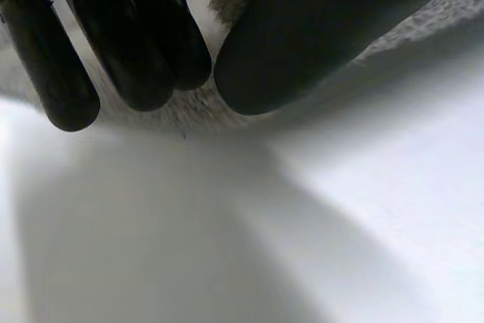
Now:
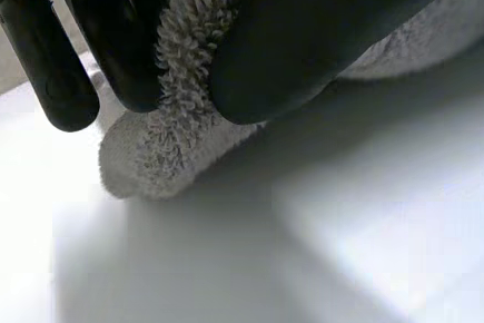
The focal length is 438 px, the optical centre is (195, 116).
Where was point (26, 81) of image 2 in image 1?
out of view
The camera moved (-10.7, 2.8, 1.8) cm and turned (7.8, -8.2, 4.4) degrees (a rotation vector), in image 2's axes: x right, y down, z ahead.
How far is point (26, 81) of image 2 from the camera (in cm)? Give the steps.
Same point in image 1: out of view, so can't triangulate
Depth ~ 58.3 cm
